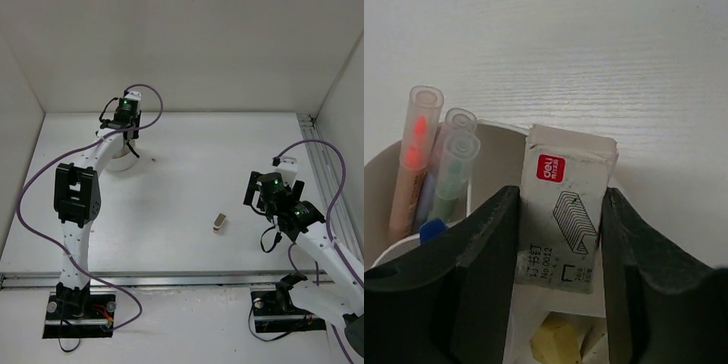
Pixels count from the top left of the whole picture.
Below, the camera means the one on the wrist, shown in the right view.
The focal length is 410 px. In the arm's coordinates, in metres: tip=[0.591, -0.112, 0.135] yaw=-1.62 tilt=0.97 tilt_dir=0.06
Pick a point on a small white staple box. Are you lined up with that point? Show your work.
Small white staple box: at (569, 163)
Going straight down, the gripper lands at: (558, 194)
Offset right in the image ≈ 0.007 m
Offset up in the image ≈ 0.010 m
Image right, in the arm's axes = (cos(yaw), sin(yaw)) = (cos(-1.62), sin(-1.62)) = (-0.049, -0.999)
Image up, in the arm's axes = (-sin(yaw), cos(yaw)) = (0.999, -0.049)
Move = offset right × image right + offset up × image up = 0.007 × (-0.049, -0.999) + 0.010 × (0.999, -0.049) = (0.010, -0.007) m
Target = tip + move = (0.591, -0.112) + (0.010, -0.007) = (0.601, -0.119) m
Distance to move = √(0.010² + (-0.007)²) = 0.012 m
Lined up (within 0.02 m)? 0.012 < 0.02, so yes
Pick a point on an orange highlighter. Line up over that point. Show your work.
Orange highlighter: at (415, 152)
Going straight down, the gripper lands at: (558, 194)
Offset right in the image ≈ -0.067 m
Offset up in the image ≈ 0.017 m
Image right, in the arm's axes = (cos(yaw), sin(yaw)) = (cos(-1.62), sin(-1.62)) = (-0.049, -0.999)
Image up, in the arm's axes = (-sin(yaw), cos(yaw)) = (0.999, -0.049)
Move = offset right × image right + offset up × image up = -0.067 × (-0.049, -0.999) + 0.017 × (0.999, -0.049) = (0.020, 0.066) m
Target = tip + move = (0.591, -0.112) + (0.020, 0.066) = (0.611, -0.046) m
Distance to move = √(0.020² + 0.066²) = 0.069 m
Lined up to begin with (within 0.02 m)? 0.069 ≥ 0.02, so no
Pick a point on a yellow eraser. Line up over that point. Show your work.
Yellow eraser: at (557, 344)
Going straight down, the gripper lands at: (558, 194)
Offset right in the image ≈ -0.012 m
Offset up in the image ≈ -0.076 m
Image right, in the arm's axes = (cos(yaw), sin(yaw)) = (cos(-1.62), sin(-1.62)) = (-0.049, -0.999)
Image up, in the arm's axes = (-sin(yaw), cos(yaw)) = (0.999, -0.049)
Move = offset right × image right + offset up × image up = -0.012 × (-0.049, -0.999) + (-0.076) × (0.999, -0.049) = (-0.075, 0.016) m
Target = tip + move = (0.591, -0.112) + (-0.075, 0.016) = (0.516, -0.096) m
Distance to move = √((-0.075)² + 0.016²) = 0.077 m
Lined up to begin with (within 0.02 m)? 0.077 ≥ 0.02, so no
